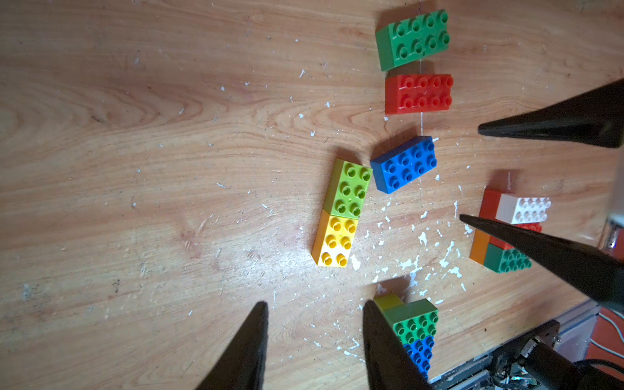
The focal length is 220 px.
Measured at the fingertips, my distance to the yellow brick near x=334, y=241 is eleven centimetres.
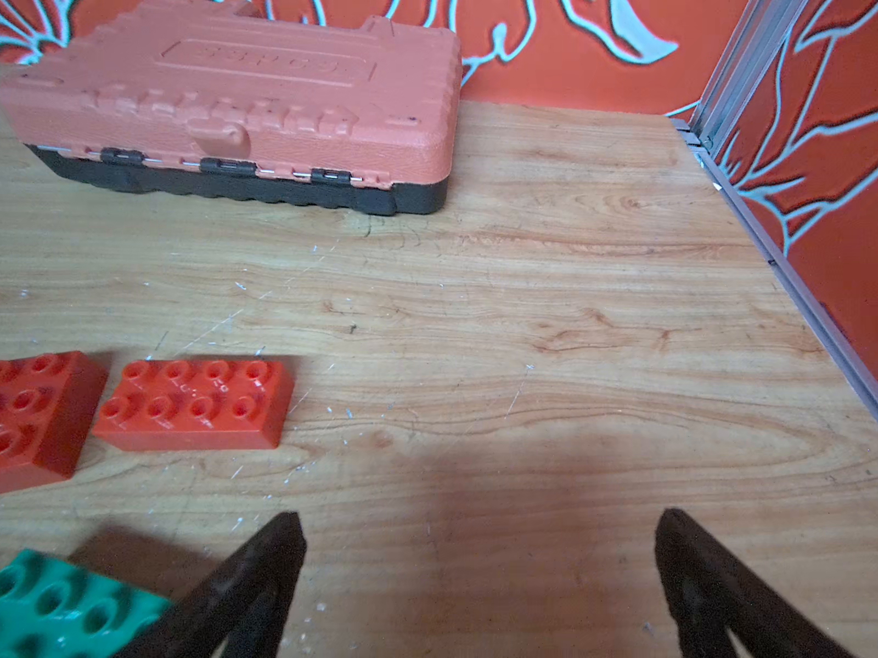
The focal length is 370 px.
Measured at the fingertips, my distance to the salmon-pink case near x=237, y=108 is twenty-five centimetres.
